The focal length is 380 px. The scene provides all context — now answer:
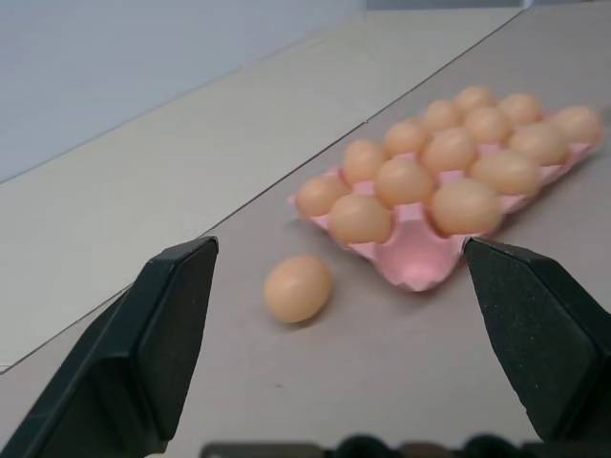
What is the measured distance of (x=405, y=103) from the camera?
45.7 cm

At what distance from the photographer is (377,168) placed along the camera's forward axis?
293 millimetres

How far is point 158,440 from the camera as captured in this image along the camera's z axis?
0.069 metres

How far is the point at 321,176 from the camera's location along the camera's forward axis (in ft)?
0.959

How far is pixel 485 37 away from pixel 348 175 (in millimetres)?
467

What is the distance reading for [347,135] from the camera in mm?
422

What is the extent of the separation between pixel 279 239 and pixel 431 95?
28.9 centimetres

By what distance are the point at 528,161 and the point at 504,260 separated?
0.201 m

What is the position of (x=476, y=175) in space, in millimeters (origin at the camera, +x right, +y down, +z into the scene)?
(118, -39, 259)

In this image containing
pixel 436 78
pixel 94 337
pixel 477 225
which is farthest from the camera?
pixel 436 78

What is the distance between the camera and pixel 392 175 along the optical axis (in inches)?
10.43

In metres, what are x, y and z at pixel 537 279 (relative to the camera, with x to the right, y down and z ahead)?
(0.045, 0.009, 0.073)

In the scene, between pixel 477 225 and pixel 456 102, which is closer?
pixel 477 225

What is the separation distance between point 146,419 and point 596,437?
0.250 ft

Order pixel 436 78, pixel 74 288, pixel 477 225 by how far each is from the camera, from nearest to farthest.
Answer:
pixel 477 225
pixel 74 288
pixel 436 78

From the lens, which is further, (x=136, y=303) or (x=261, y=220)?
(x=261, y=220)

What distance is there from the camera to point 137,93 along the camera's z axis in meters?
0.642

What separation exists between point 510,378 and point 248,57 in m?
0.797

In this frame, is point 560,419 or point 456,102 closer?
point 560,419

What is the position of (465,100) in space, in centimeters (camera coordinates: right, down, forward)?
(14.8, -12.2, 34.5)

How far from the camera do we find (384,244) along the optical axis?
24.6 cm

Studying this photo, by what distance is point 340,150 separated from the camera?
0.401 metres

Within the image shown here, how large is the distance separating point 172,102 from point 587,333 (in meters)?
0.726
